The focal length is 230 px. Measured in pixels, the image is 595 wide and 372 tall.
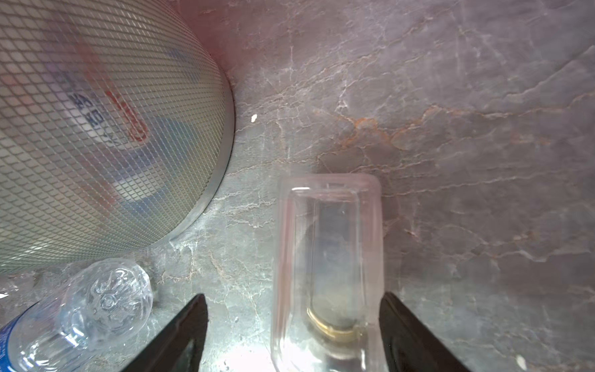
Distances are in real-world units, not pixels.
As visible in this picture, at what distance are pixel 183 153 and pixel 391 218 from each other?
15.2cm

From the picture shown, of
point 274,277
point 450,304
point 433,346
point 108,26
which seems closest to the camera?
point 433,346

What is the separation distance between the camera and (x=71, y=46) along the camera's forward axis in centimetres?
8.9

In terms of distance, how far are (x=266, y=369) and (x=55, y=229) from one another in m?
0.159

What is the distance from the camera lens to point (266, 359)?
6.71 inches

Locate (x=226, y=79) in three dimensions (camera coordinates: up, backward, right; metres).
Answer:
(0.098, -0.216, -0.070)

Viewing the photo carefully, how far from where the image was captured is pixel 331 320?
0.161 metres

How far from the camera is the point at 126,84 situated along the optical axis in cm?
11.2

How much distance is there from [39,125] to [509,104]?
252 millimetres

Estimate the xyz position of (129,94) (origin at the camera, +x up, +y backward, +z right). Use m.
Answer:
(0.045, -0.115, -0.089)

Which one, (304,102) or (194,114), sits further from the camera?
(304,102)

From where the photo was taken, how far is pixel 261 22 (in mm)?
218

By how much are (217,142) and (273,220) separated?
7.6cm

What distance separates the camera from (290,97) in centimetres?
19.7

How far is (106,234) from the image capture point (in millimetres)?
147

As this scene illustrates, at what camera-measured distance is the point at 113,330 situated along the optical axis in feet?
0.582

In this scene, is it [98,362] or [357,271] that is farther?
[98,362]

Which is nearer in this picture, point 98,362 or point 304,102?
point 304,102

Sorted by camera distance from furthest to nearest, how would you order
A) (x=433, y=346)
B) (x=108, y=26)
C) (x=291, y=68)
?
(x=291, y=68)
(x=108, y=26)
(x=433, y=346)

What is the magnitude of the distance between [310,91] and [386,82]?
61 mm

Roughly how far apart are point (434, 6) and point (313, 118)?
4.71 inches

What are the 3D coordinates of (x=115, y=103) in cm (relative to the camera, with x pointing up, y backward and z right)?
(3.9, -10.9, -9.2)

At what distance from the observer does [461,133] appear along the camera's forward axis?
0.155m
